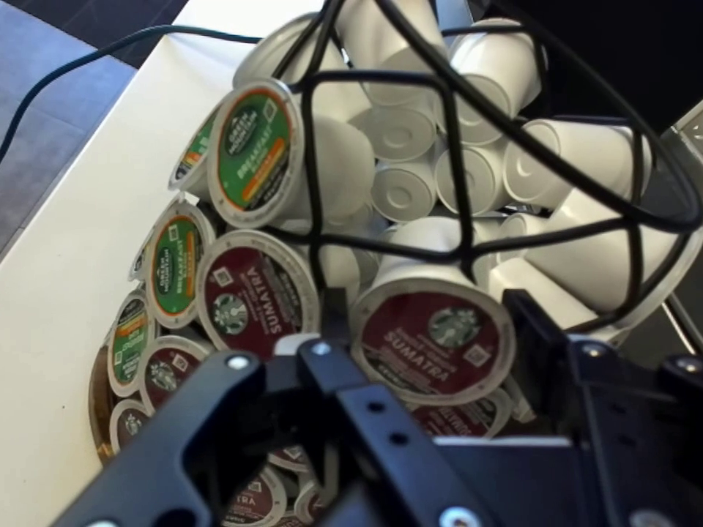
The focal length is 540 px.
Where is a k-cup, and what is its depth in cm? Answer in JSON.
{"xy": [433, 346], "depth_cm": 15.7}
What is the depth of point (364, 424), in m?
0.091
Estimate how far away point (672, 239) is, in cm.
17.9
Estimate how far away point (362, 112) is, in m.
0.224
